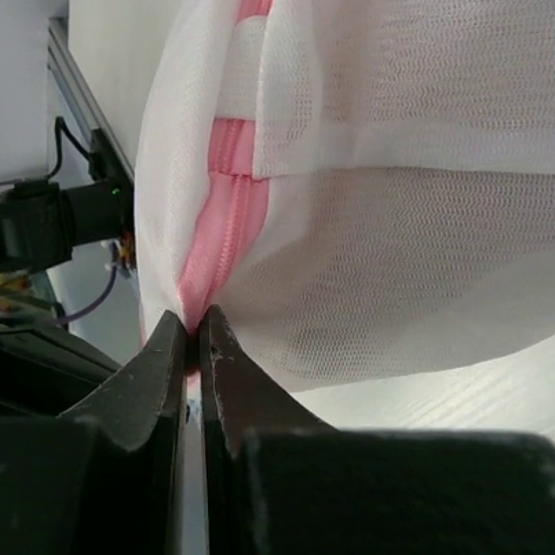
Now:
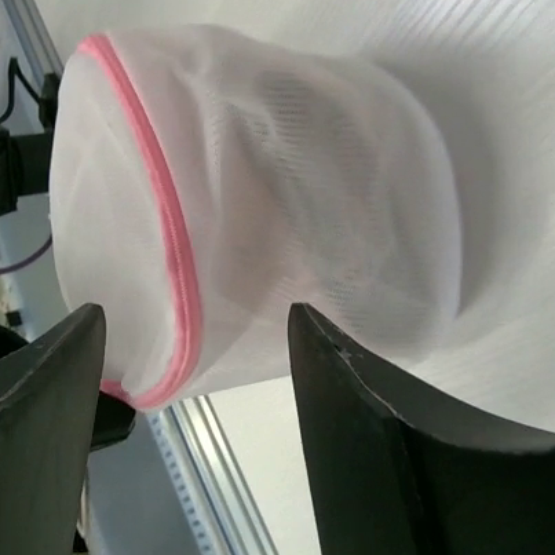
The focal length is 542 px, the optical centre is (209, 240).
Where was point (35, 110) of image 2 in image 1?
[84, 166]
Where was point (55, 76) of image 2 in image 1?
[101, 131]
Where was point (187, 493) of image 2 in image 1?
hidden
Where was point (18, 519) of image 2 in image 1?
on the gripper
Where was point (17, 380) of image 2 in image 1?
on the gripper
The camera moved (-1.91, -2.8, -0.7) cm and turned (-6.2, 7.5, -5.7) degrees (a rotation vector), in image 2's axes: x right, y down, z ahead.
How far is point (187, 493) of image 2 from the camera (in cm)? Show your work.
Same point in image 1: hidden, so can't triangulate
Depth by eye ~ 49.8 cm
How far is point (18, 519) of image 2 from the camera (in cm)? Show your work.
Same point in image 1: it moves with the camera, so can't triangulate
Depth by eye ~ 7.9 cm
